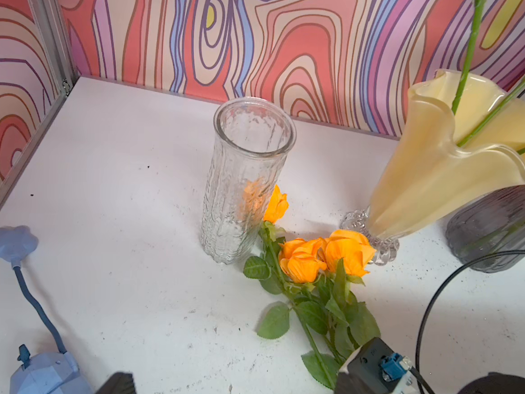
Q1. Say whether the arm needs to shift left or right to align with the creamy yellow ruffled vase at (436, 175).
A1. right

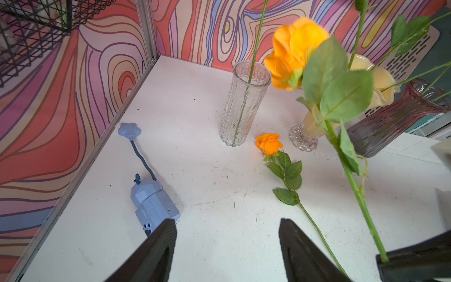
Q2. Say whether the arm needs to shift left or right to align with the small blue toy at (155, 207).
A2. left

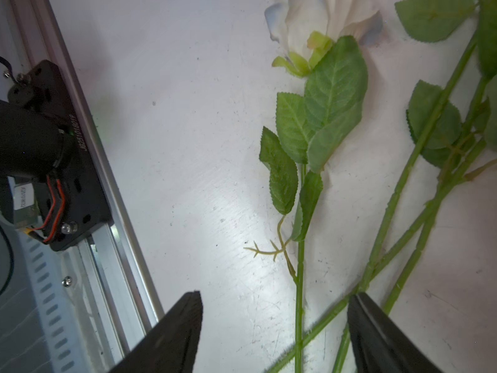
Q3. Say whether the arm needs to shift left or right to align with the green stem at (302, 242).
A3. right

